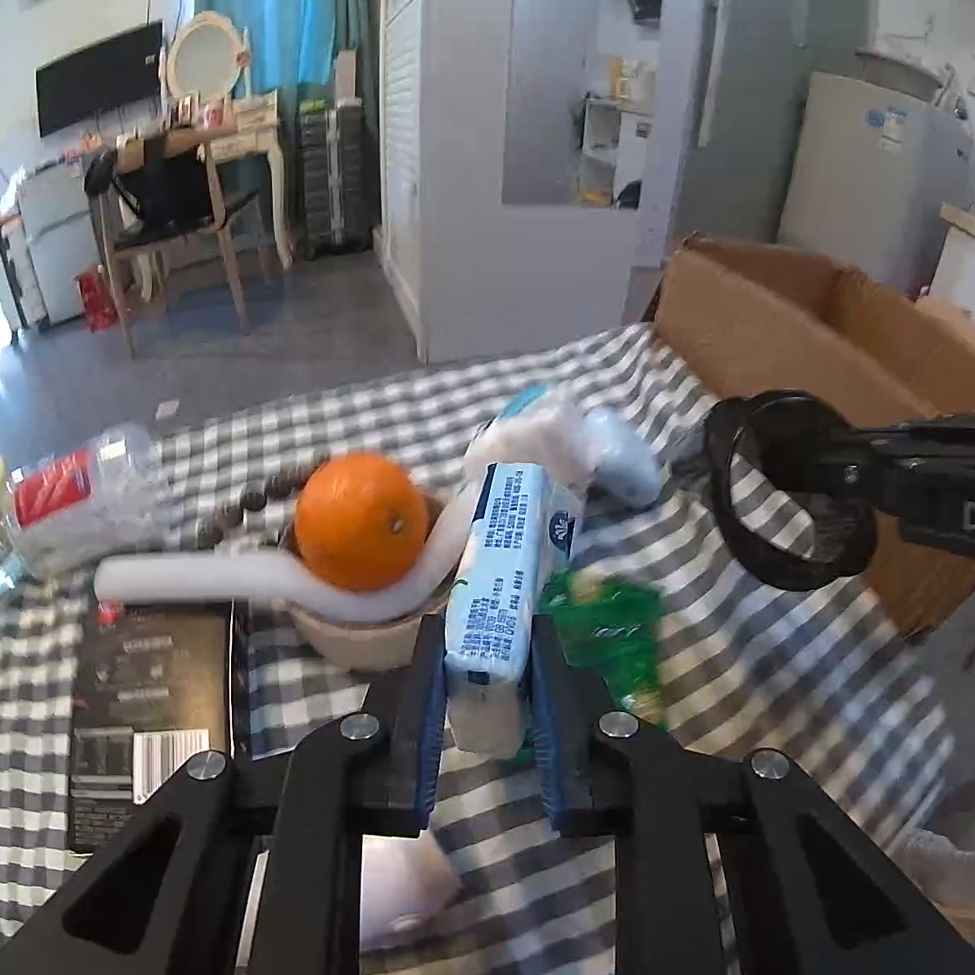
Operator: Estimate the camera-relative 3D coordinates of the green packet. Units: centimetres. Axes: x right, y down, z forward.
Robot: 4.6, 5.0, 17.7
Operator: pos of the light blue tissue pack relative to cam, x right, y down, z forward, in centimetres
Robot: 0.6, 1.7, 12.1
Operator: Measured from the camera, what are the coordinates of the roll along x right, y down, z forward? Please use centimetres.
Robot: 9.8, -0.4, 14.0
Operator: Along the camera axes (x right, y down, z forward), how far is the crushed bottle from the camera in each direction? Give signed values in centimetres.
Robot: -18.7, -0.5, 18.2
